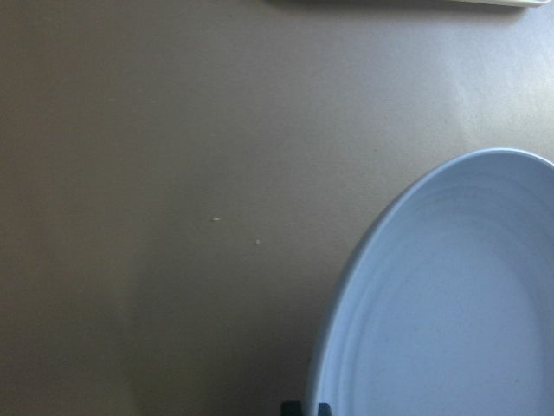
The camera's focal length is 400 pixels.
Input: Tell me the distance from the viewpoint to the surface at (434, 126).
Output: 28cm.
Input: For this image, determine the depth of the surface at (122, 199).
Output: 18cm.
Input: Which is closer to where the photo was taken from, the surface at (234, 261) or the surface at (399, 22)?
Output: The surface at (234, 261).
Input: Give the depth of the surface at (330, 224) relative to the camera.
Output: 23cm.
Input: The surface at (509, 178) — depth?
Output: 19cm.
Input: Depth to the surface at (525, 371), please.
Output: 21cm.
Input: If you stretched a string from the surface at (525, 371) straight to the surface at (122, 199), how long would it be?
Output: 22cm.
